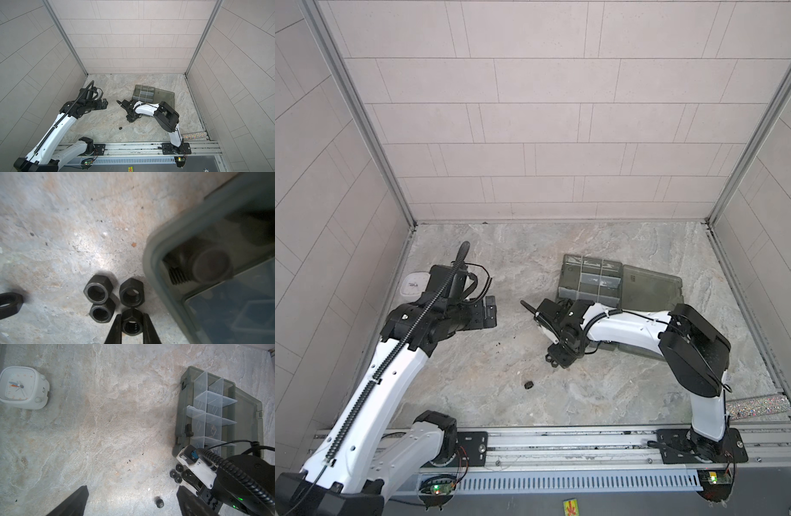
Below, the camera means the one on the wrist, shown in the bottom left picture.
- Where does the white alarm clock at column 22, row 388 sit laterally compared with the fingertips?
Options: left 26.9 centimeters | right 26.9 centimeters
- left 26.9 centimeters
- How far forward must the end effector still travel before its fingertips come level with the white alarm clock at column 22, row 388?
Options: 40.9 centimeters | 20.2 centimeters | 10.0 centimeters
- 20.2 centimeters
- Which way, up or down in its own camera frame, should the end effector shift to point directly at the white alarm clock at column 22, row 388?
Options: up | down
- up
